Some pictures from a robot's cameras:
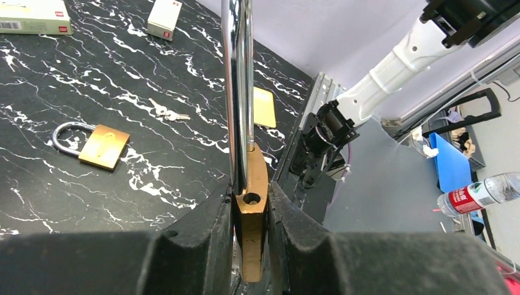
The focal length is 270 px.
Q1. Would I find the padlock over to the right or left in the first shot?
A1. left

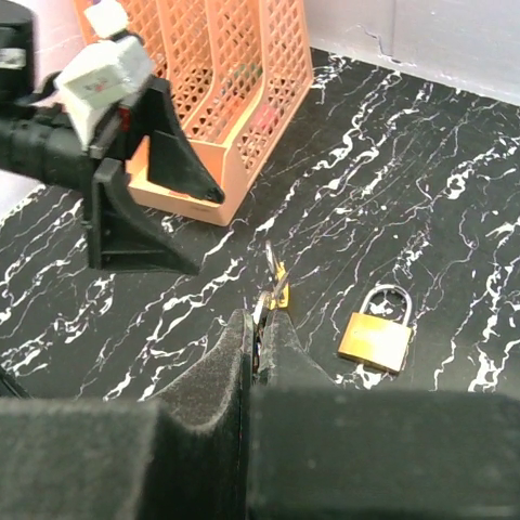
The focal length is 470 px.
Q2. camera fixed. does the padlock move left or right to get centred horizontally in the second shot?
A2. left

